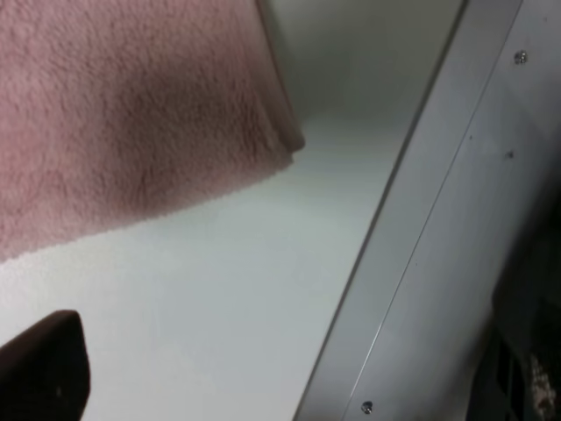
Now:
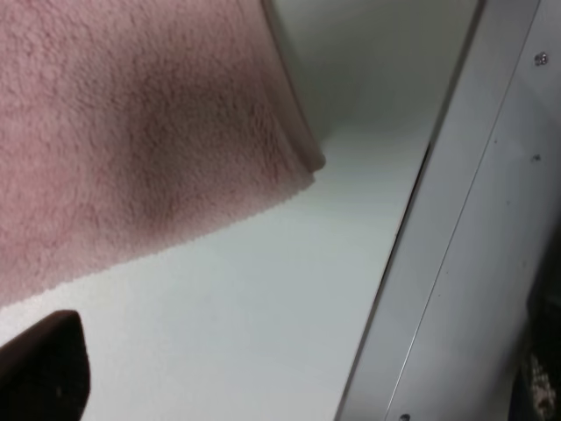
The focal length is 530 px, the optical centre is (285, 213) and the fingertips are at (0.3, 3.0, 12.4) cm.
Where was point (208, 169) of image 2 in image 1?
[184, 143]
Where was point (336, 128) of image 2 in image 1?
[316, 113]
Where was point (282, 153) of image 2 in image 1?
[262, 131]
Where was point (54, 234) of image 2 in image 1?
[19, 201]
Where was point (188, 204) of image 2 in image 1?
[162, 178]
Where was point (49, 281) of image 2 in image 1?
[12, 249]
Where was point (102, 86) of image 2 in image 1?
[77, 48]
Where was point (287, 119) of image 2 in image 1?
[269, 96]
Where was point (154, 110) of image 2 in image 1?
[130, 78]
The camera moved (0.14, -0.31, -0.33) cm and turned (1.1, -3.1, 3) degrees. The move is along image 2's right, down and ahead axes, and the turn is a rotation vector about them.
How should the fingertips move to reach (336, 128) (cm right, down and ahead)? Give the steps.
Same point in image 1: (316, 113)
Lens distortion: small
Without the rotation = (316, 113) rotated by (-1.1, 3.1, -3) degrees = (340, 121)
Disparity in y = 121 - 128 = -7 px, too small to triangulate
Estimated depth ~ 18.7 cm
Right of the camera = (x - centre x) * depth / focal length = (336 - 285) * 18.7 / 530 = 1.8 cm
Down from the camera = (y - centre y) * depth / focal length = (128 - 213) * 18.7 / 530 = -3.0 cm
From the fingertips = (right, down, depth) - fingertips = (1.8, -3.0, 18.7) - (0.3, 3.0, 12.4) = (1.5, -6.0, 6.3) cm
Between the fingers? no
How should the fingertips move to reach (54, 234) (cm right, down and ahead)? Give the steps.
Same point in image 1: (19, 201)
Lens distortion: small, but the point shifts too little to triangulate reliably
Estimated depth ~ 17.4 cm
Right of the camera = (x - centre x) * depth / focal length = (54 - 285) * 17.4 / 530 = -7.6 cm
Down from the camera = (y - centre y) * depth / focal length = (234 - 213) * 17.4 / 530 = 0.7 cm
From the fingertips = (right, down, depth) - fingertips = (-7.6, 0.7, 17.4) - (0.3, 3.0, 12.4) = (-7.9, -2.3, 5.0) cm
Between the fingers? no
